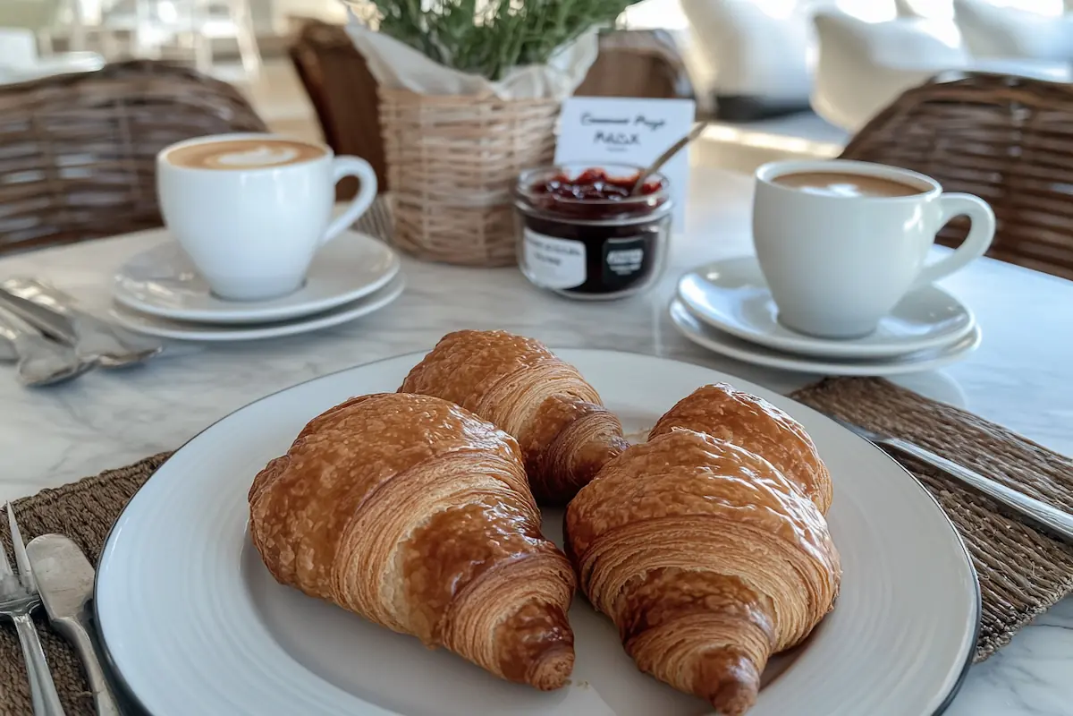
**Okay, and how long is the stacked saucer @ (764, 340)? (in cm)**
I make the stacked saucer @ (764, 340) about 15.5 cm.

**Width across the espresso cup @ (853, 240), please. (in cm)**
Probably around 11.8 cm.

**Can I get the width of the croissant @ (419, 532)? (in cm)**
Around 8.1 cm, I'd say.

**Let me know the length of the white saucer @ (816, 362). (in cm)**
That's around 14.4 cm.

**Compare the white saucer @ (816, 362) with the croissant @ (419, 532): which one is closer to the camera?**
The closer one is the croissant.

